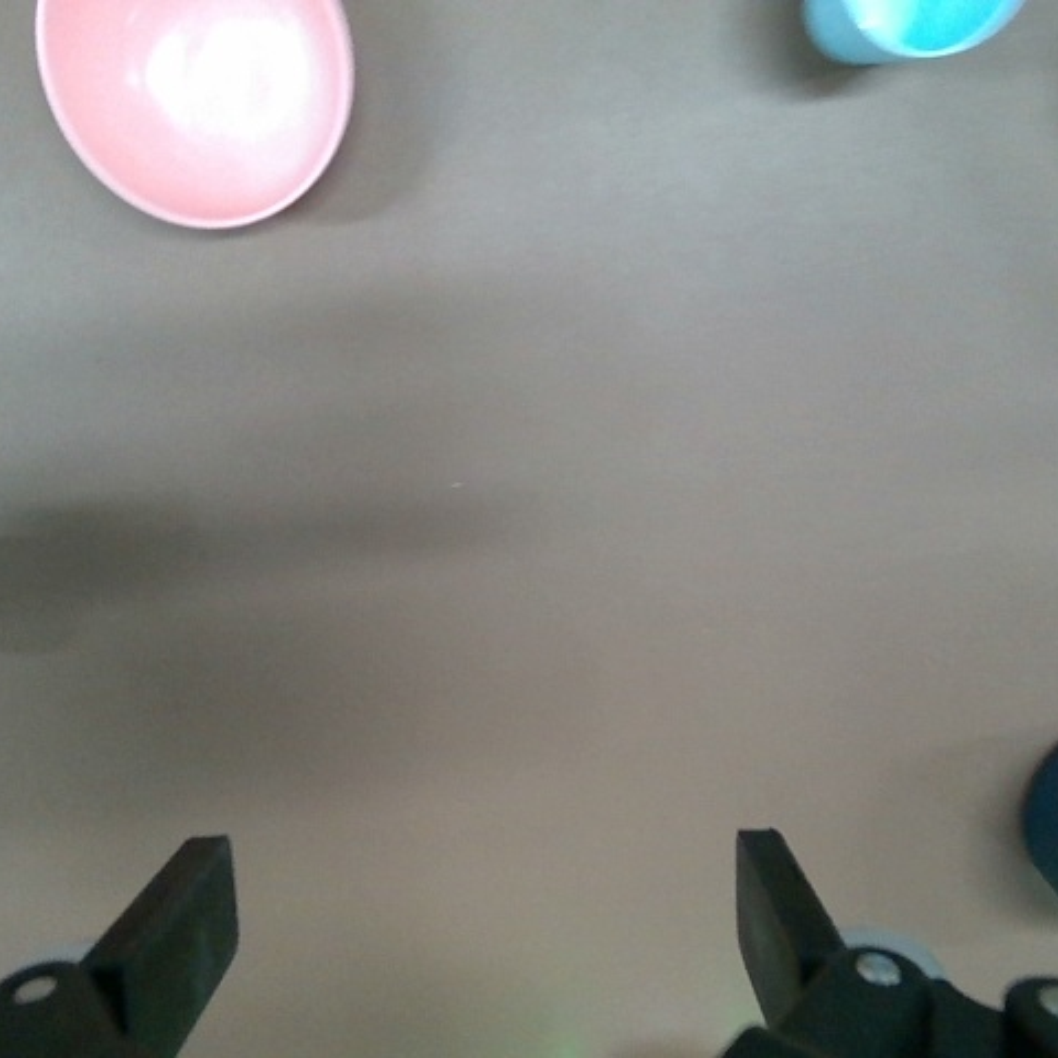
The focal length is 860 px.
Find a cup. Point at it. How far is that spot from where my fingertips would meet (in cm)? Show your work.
Where the fingertips would meet: pixel (489, 842), depth ≈ 16.4 cm
Cup: pixel (860, 34), depth ≈ 36.9 cm
Ahead = object depth - fingertip depth = 36.9 - 16.4 = 20.5 cm
Right of the fingertips ≈ 14.8 cm
Down from the fingertips ≈ -27.7 cm
Distance = √(ahead² + right² + down²) = √(20.5² + 14.8² + (-27.7)²) = 37.5 cm
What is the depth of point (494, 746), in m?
0.55
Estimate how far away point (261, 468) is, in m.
0.49
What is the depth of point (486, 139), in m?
0.43
